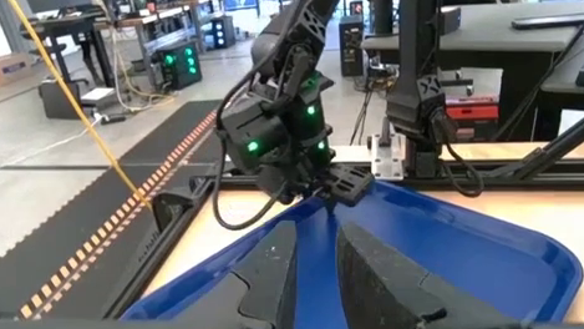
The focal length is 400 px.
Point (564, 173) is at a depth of 63 centimeters.
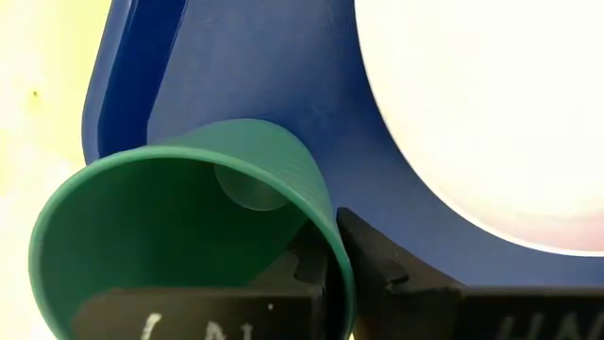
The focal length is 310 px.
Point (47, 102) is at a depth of 17 centimeters.
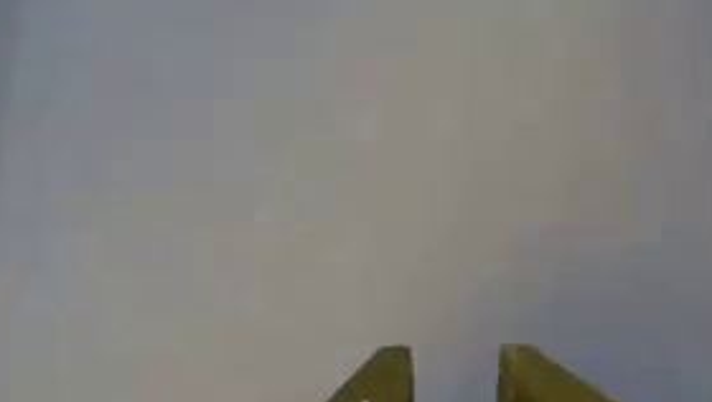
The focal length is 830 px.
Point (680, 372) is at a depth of 18 centimeters.
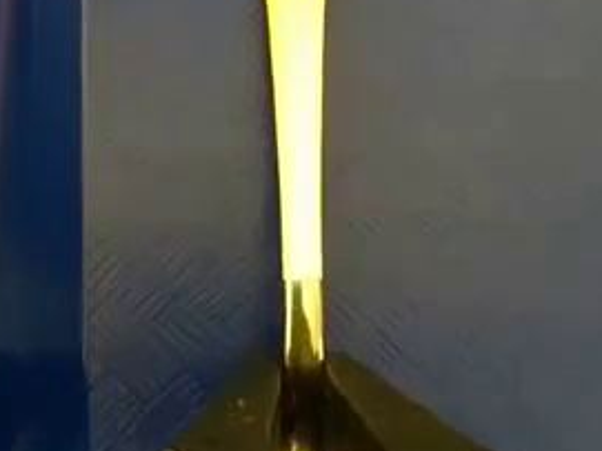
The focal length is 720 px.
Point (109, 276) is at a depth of 11 centimeters.
